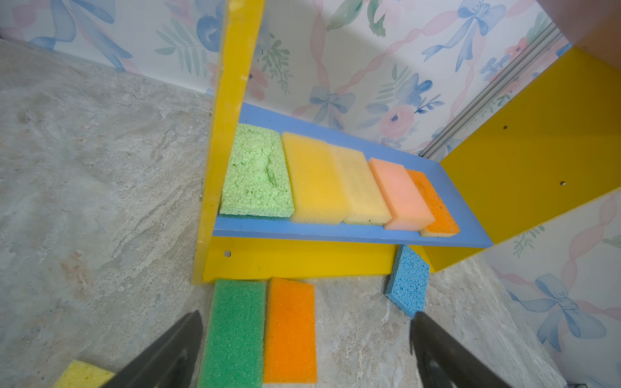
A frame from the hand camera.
<question>Need depth of the green sponge located at (235, 335) from the camera. In mm, please. Format: JSON</question>
<answer>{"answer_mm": 261}</answer>
<question>Sideways distance, fingertips to the green sponge located at (235, 335)? In mm, please. Format: JSON Count left as positive.</question>
<answer>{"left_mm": 82}</answer>
<question>What's the end-effector-frame vertical offset between the gripper's line and the green sponge located at (235, 335)? In mm, please. Format: JSON Count down as positive.</question>
<answer>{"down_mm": 166}</answer>
